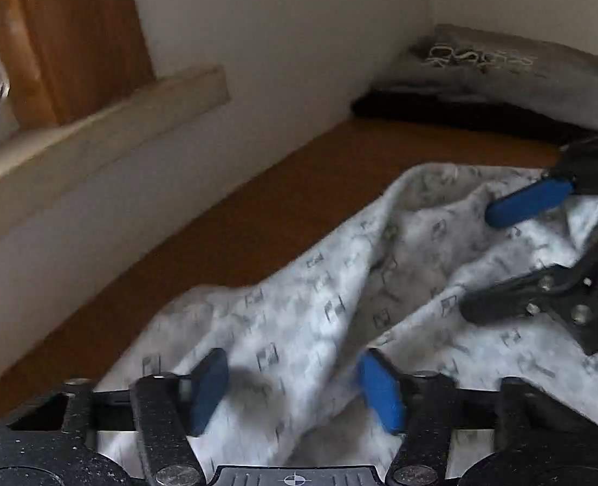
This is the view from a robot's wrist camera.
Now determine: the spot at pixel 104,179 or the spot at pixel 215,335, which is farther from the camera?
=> The spot at pixel 104,179
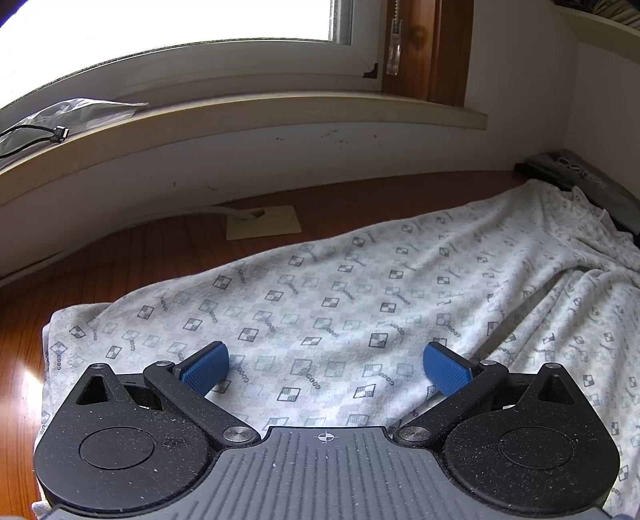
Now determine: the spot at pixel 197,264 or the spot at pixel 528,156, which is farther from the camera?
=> The spot at pixel 528,156
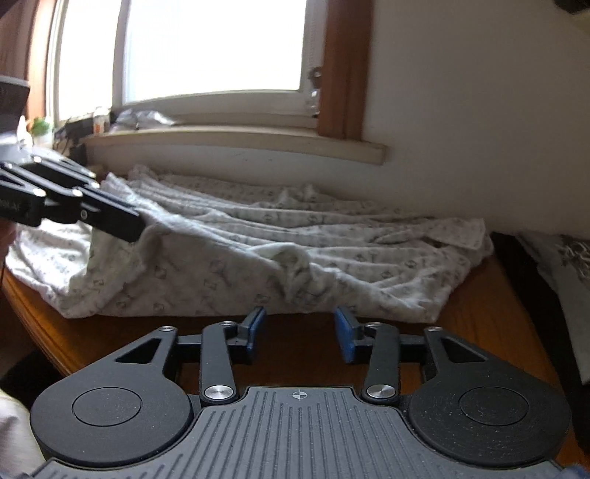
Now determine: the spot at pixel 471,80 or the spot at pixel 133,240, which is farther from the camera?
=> The spot at pixel 471,80
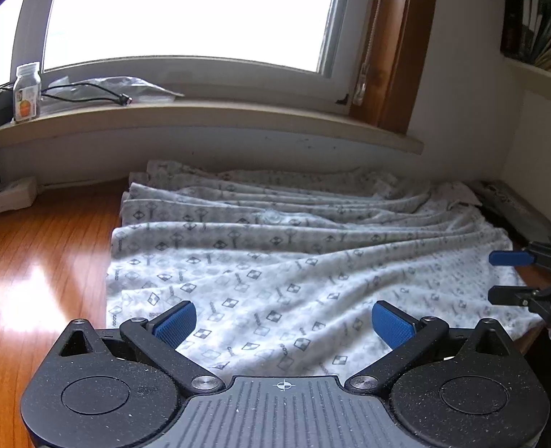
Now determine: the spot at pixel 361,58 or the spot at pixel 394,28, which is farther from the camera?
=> The spot at pixel 361,58
